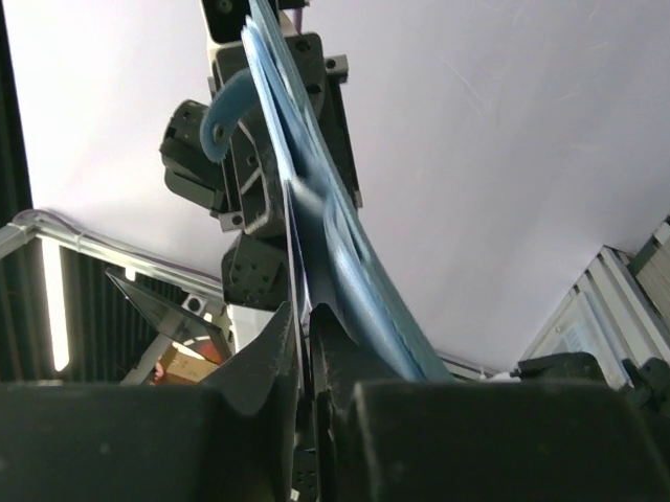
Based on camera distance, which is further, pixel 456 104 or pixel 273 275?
pixel 456 104

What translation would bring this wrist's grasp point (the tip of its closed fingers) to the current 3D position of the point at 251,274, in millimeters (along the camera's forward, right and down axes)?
(196, -53, -2)

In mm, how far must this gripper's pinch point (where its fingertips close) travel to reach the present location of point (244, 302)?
221

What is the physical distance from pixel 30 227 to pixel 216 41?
2.310ft

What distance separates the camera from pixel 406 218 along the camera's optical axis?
27.00 inches

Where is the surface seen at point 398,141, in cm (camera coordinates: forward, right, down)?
(62.7, 8.6, -14.9)

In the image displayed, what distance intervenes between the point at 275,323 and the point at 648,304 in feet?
1.877

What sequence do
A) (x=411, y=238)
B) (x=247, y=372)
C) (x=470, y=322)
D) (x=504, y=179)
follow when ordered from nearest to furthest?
(x=247, y=372)
(x=504, y=179)
(x=411, y=238)
(x=470, y=322)

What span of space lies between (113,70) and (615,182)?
70.6cm

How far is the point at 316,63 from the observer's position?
0.229 m

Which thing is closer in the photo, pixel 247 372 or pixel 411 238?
pixel 247 372

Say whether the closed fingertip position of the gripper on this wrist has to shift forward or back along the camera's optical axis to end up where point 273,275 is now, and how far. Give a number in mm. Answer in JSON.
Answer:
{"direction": "forward", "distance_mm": 192}

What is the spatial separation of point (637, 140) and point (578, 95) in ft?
0.313

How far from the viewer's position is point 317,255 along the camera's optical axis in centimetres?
12.6

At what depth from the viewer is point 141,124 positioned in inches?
26.55

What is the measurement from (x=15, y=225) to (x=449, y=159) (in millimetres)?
732

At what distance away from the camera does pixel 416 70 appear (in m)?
0.577

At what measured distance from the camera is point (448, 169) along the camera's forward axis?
2.089 feet

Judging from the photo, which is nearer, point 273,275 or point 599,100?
point 273,275

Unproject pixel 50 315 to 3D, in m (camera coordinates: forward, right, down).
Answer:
(2.811, -1.839, 0.417)

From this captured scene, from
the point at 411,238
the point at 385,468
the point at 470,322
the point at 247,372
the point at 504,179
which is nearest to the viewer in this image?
the point at 385,468

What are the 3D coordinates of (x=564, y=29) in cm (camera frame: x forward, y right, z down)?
(52.8, 26.1, -25.2)

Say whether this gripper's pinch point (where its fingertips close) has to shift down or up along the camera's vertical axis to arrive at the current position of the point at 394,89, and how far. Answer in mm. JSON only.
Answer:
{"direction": "up", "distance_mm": 229}

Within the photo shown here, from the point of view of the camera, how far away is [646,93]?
547mm

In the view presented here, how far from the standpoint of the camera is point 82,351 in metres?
3.485

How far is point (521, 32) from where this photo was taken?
1.760ft

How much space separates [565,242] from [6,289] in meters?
2.813
